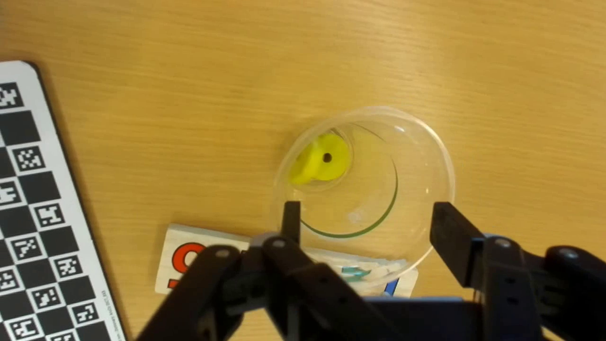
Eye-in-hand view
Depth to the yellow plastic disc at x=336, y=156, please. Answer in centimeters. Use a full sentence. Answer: The distance between the camera and the yellow plastic disc at x=336, y=156 comes out to 26.5 centimetres.
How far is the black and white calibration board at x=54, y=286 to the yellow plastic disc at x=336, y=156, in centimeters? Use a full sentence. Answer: A straight line from the black and white calibration board at x=54, y=286 to the yellow plastic disc at x=336, y=156 would be 22.4 centimetres long.
